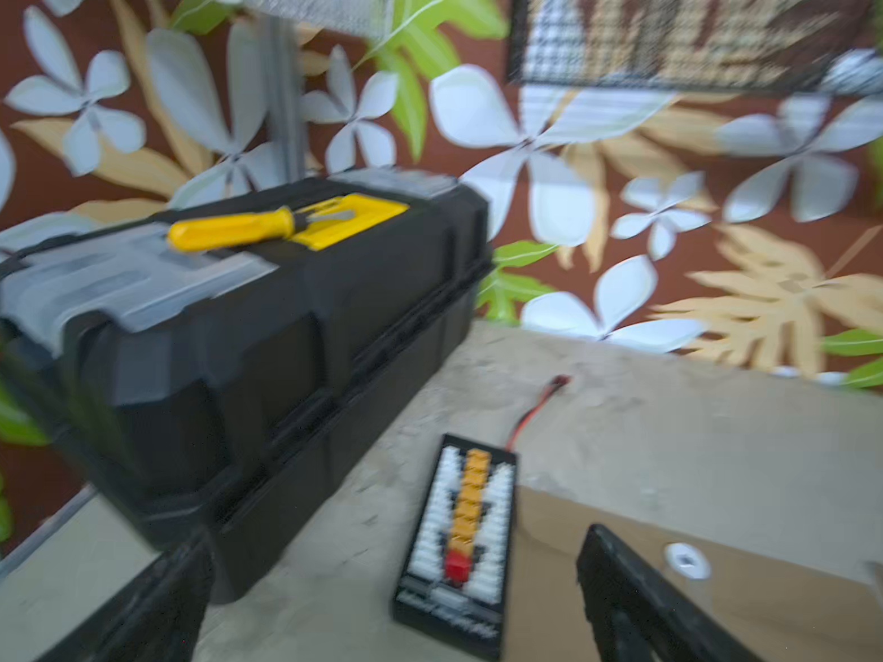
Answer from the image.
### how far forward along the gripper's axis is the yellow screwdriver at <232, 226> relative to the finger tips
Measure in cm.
17 centimeters

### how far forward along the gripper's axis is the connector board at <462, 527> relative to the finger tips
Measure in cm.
12 centimeters

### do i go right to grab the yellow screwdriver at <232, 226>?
no

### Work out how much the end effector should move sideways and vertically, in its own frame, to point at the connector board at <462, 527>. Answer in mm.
42 millimeters right, then 145 millimeters down

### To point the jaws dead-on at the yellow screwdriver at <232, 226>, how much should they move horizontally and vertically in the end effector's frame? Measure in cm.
10 centimeters left, then 4 centimeters up

